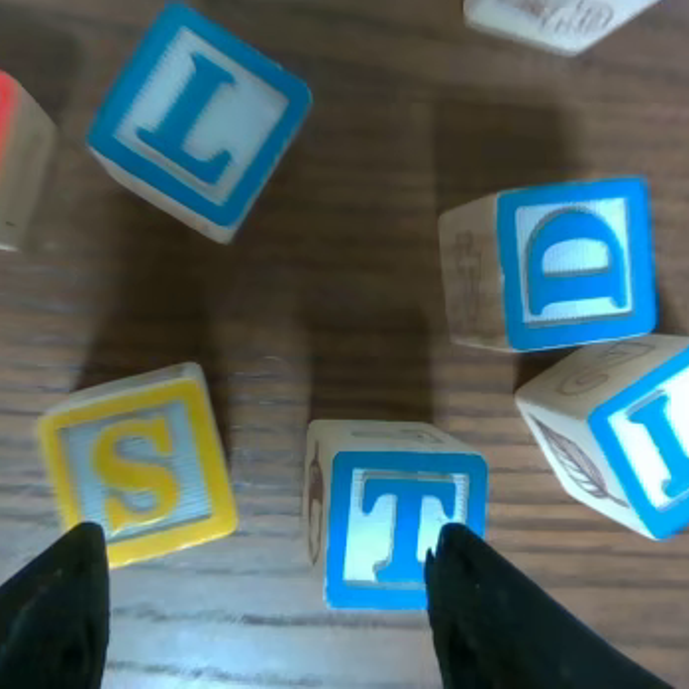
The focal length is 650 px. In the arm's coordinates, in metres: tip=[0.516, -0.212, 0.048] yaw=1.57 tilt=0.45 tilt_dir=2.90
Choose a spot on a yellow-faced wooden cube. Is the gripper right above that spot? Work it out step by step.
Yellow-faced wooden cube: at (129, 434)
Where the gripper would land: (243, 515)
Gap right in the image ~ -0.020 m
Gap up in the image ~ 0.015 m
Image right, in the arm's axes = (cos(yaw), sin(yaw)) = (cos(1.57), sin(1.57)) = (0.001, 1.000)
Image up, in the arm's axes = (-sin(yaw), cos(yaw)) = (-1.000, 0.001)
Move = gap right * image right + gap up * image up = -0.020 * (0.001, 1.000) + 0.015 * (-1.000, 0.001) = (-0.015, -0.020) m
Goal = tip + move = (0.516, -0.212) + (-0.015, -0.020) = (0.501, -0.232) m
Distance to move = sqrt((-0.015)**2 + (-0.020)**2) = 0.025 m
Lined up (within 0.02 m)? 0.025 >= 0.02, so no
